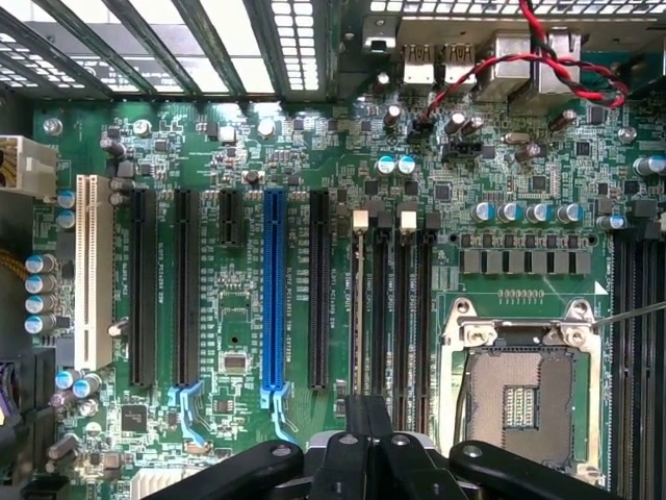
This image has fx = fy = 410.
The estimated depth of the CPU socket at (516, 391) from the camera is 19.2 cm.
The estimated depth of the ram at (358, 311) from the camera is 19.2 cm.
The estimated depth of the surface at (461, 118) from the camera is 18.1 cm.
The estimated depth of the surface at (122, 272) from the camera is 19.2 cm.
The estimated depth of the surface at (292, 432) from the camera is 19.3 cm.
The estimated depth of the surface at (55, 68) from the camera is 16.1 cm.
